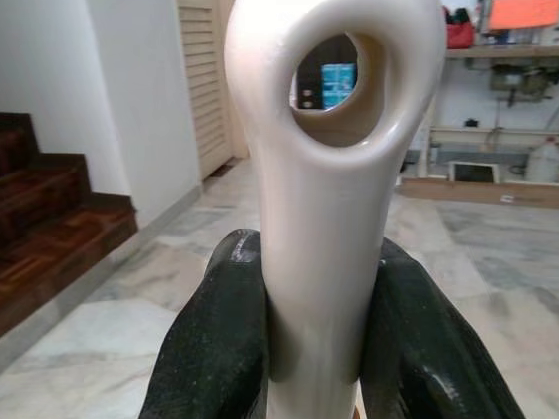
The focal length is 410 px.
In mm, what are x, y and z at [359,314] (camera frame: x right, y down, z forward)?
(14, 19, 73)

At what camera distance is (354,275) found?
0.068 metres

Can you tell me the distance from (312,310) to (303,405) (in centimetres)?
2.7

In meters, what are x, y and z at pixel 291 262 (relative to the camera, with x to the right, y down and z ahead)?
(0.002, 0.009, 0.066)

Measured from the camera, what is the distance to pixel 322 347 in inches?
2.89

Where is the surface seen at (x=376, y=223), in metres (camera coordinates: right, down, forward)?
(0.016, 0.002, 0.066)

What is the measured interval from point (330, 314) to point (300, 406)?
0.027m

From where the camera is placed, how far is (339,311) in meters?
0.070

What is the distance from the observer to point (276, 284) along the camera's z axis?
69 millimetres

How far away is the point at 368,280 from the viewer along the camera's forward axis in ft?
0.233

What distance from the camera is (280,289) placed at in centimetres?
6.9

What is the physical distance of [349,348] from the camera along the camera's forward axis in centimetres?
7.6

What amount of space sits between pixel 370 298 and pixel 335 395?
2.3 centimetres

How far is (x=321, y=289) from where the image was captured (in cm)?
6.7

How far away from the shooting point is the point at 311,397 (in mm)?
81
